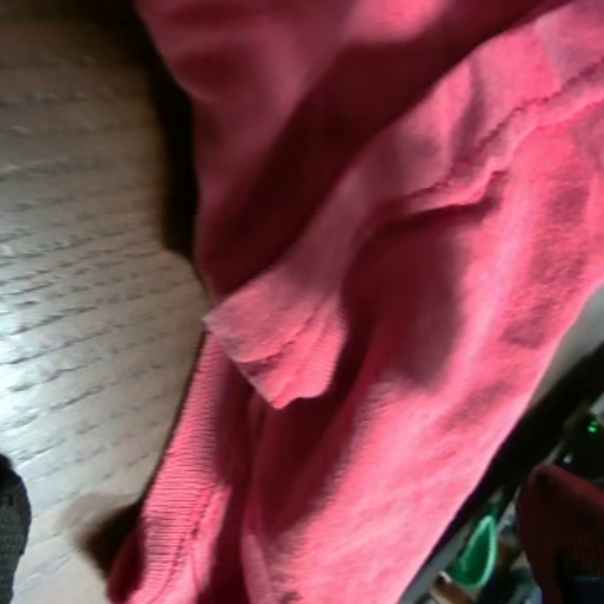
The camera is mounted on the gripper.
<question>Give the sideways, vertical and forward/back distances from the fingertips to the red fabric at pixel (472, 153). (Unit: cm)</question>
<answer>It needs 3.3 centimeters right, 5.6 centimeters up and 1.7 centimeters forward.</answer>
